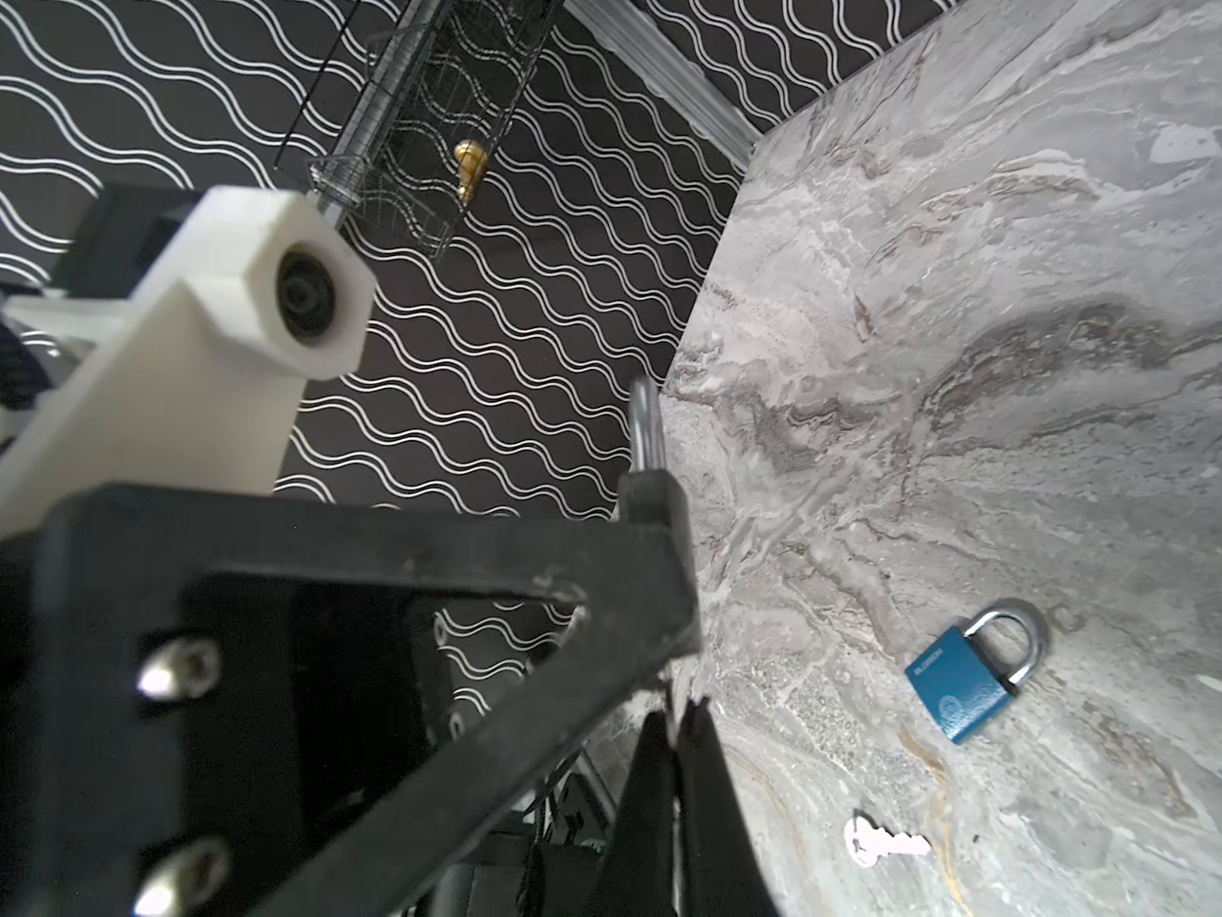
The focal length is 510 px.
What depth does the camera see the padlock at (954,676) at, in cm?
24.1 cm
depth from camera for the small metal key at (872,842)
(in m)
0.255 m
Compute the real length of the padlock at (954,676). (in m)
0.067 m
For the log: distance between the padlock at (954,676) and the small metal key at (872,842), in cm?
9.0 cm
